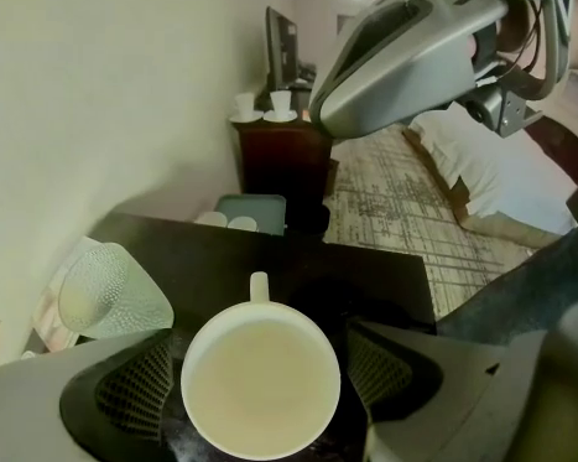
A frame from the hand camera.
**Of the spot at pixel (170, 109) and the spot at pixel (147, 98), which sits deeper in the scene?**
That's the spot at pixel (170, 109).

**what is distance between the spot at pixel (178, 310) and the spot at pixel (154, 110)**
Best guess: 47.9 cm.

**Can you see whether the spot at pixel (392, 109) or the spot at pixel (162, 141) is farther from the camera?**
The spot at pixel (162, 141).

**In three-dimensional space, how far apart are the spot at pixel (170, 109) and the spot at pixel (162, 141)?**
I get 9.9 cm.

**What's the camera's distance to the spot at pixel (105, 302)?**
Estimated at 12.2 cm.

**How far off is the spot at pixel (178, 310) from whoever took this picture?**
It's roughly 17.7 cm from the lens.

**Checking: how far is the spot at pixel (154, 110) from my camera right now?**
34.7 cm.

